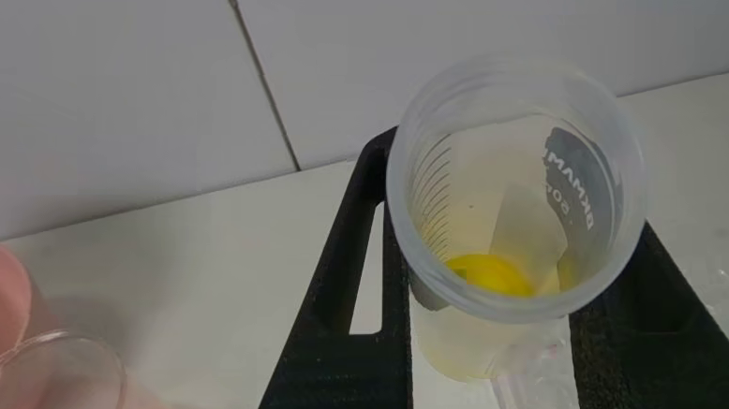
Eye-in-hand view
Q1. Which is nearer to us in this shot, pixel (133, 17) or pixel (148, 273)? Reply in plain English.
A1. Of the two, pixel (133, 17) and pixel (148, 273), the one nearest the camera is pixel (133, 17).

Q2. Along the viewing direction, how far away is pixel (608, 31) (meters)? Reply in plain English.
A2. As far as I can tell, pixel (608, 31) is 0.430 meters from the camera.

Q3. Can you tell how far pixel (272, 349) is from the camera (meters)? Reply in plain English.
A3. Pixel (272, 349) lies at roughly 0.405 meters from the camera.

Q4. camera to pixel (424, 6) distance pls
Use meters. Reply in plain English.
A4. In camera coordinates, pixel (424, 6) has a depth of 0.395 meters.

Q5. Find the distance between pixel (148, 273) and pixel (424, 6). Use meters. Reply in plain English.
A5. The 3D distance between pixel (148, 273) and pixel (424, 6) comes to 0.275 meters.

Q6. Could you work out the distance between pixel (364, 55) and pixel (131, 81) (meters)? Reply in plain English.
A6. A straight line from pixel (364, 55) to pixel (131, 81) would be 0.154 meters long.

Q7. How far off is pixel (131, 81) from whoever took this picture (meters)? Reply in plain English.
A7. The camera is separated from pixel (131, 81) by 0.410 meters.

